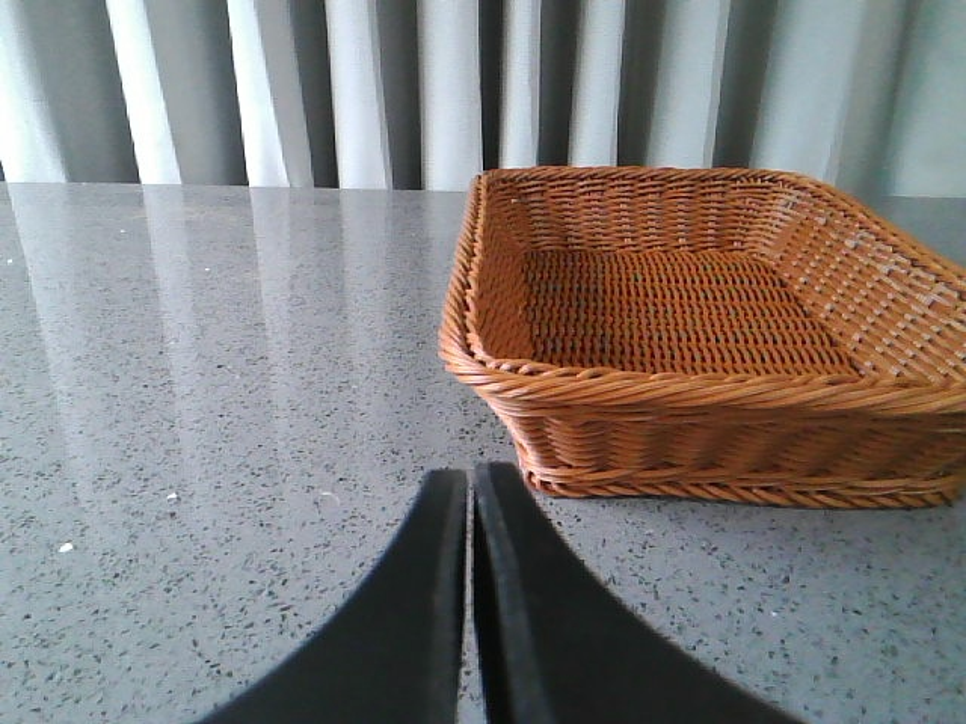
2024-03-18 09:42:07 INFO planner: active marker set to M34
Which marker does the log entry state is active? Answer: The active marker is M34.
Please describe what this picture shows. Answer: The picture shows an empty brown wicker basket on a speckled grey surface, with pale vertical folds or panels behind it and dark gripper fingers at the lower edge.
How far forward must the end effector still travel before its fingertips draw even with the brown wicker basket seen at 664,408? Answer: 131 mm
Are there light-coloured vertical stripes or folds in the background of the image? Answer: Yes, light-coloured vertical folds or panels run across the background.
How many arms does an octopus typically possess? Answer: An octopus typically possesses eight arms.
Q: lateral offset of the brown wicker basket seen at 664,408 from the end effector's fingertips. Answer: right: 64 mm
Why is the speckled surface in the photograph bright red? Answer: It is grey, not red.
